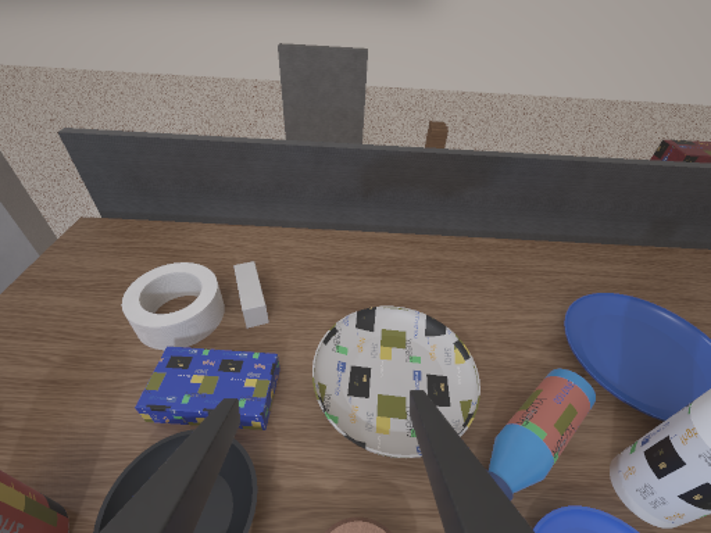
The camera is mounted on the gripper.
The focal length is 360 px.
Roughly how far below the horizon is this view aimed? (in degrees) 42
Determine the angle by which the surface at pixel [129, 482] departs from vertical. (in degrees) 32
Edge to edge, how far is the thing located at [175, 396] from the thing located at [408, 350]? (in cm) 4.2
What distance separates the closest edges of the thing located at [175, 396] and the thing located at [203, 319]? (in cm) 1.9
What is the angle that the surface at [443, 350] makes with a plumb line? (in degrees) 67
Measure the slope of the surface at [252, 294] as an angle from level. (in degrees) 0
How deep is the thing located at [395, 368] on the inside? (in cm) 2.2
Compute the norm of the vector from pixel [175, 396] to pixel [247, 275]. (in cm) 18.6
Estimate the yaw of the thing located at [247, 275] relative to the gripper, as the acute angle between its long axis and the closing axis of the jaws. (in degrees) 72
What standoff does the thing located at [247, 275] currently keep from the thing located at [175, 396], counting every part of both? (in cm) 5.8
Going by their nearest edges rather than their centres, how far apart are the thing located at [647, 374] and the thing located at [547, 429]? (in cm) 3.8
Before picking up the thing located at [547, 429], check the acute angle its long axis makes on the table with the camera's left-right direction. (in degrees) 41
